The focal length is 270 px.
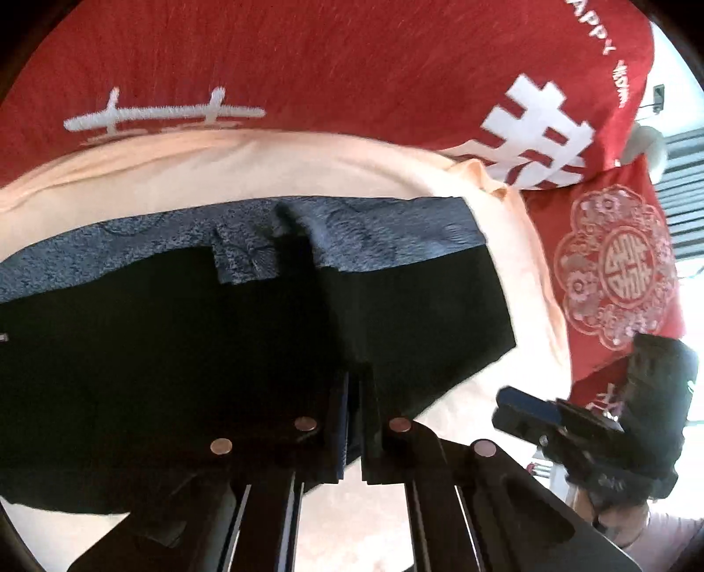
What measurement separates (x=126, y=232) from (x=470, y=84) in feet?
0.81

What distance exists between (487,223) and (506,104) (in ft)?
0.58

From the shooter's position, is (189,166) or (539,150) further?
(539,150)

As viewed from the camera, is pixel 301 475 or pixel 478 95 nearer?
pixel 301 475

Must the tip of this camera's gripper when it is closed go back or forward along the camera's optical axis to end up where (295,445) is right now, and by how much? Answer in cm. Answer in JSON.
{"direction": "back", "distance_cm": 6.0}

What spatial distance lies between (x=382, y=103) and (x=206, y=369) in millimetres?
197

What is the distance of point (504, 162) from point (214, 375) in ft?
1.13

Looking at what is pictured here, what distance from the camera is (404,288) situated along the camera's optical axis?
18.0 cm

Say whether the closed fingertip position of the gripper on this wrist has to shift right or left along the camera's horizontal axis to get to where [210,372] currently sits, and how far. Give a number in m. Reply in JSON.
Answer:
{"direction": "left", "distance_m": 0.073}

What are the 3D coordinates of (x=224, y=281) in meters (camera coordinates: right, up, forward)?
(-0.070, 0.009, 0.135)

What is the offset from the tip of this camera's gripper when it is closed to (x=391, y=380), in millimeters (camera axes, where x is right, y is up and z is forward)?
(23, -16, 32)

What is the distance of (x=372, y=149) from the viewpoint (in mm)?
215

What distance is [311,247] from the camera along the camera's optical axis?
155mm

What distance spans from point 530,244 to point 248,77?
0.45 metres

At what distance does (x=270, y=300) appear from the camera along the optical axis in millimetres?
143

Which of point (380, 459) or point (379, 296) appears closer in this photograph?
point (380, 459)

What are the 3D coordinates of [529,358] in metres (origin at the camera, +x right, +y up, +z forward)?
(0.247, -0.085, 0.321)

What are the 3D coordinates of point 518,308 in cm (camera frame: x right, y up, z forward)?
(22.6, -1.3, 32.5)

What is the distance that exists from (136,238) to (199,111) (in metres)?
0.08

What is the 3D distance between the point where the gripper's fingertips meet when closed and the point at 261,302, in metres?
0.06

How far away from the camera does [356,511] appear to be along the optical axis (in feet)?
0.56

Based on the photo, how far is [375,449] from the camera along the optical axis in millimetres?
73

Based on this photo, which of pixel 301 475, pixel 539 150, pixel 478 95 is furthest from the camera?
pixel 539 150

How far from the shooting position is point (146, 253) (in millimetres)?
118

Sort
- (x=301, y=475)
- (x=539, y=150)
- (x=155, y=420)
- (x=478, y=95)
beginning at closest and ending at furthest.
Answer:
(x=301, y=475) → (x=155, y=420) → (x=478, y=95) → (x=539, y=150)

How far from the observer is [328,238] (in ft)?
0.52

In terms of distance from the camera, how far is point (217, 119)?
12.9 centimetres
